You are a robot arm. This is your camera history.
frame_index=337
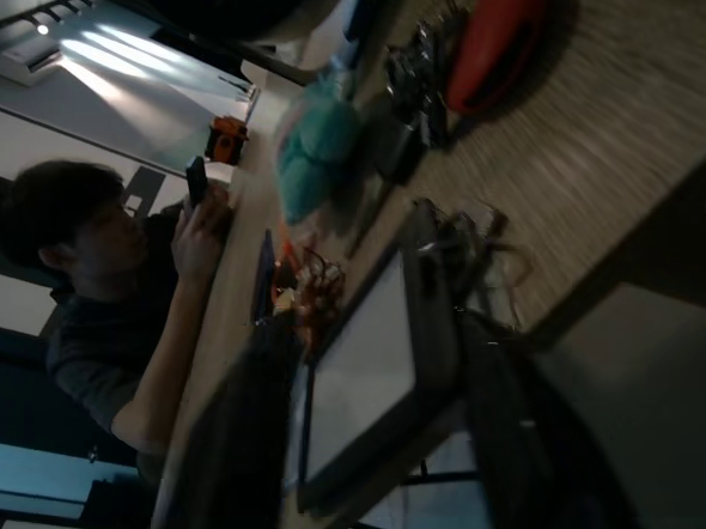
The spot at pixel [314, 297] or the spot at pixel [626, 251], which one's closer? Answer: the spot at pixel [626, 251]
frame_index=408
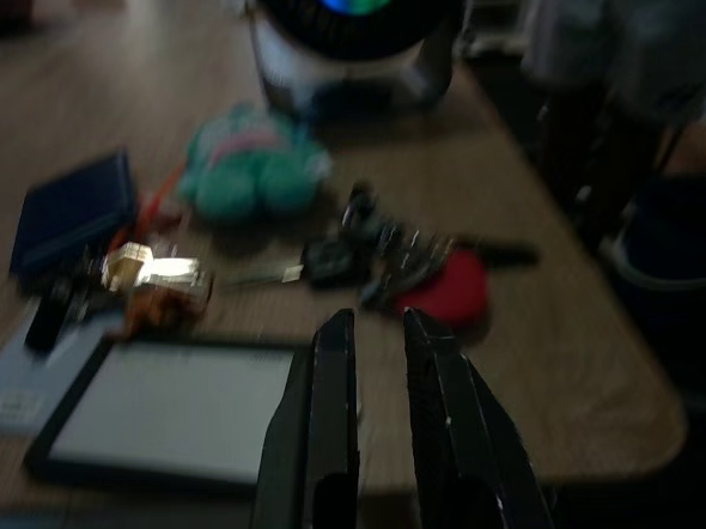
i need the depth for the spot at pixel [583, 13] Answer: 0.863 m
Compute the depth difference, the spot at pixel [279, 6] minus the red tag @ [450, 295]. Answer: 0.078 m
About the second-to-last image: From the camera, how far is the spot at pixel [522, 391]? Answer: 0.076 m
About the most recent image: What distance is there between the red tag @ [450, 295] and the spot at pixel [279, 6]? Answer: 0.204 m
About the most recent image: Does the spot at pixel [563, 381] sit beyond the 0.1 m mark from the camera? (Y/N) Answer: Y
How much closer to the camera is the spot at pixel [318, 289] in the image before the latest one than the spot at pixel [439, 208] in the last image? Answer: 0.062 m
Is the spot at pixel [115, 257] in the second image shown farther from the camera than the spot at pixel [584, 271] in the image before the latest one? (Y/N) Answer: Y
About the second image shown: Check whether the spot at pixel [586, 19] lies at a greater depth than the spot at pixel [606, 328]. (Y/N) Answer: Y
